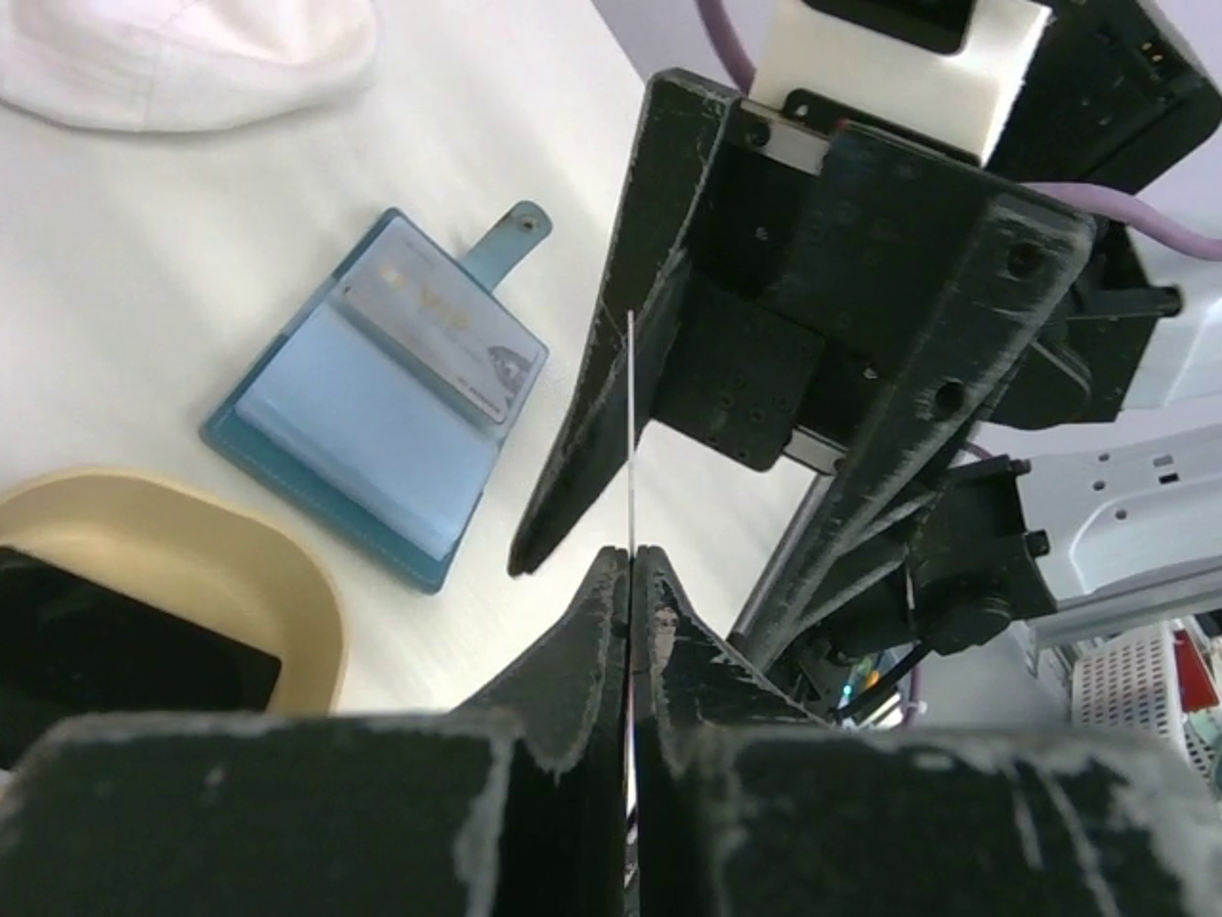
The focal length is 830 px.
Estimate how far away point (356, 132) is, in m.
0.393
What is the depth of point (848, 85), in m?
0.189
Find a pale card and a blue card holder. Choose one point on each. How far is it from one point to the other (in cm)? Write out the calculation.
Pale card: pixel (440, 335), depth: about 36.3 cm
Blue card holder: pixel (377, 409), depth: about 32.7 cm
Offset in the image plane: about 3.9 cm
Depth offset = 36.3 - 32.7 = 3.6 cm
Straight-line distance = sqrt(offset in the image plane^2 + depth offset^2) = sqrt(3.9^2 + 3.6^2) = 5.3 cm
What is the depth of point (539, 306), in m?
0.444
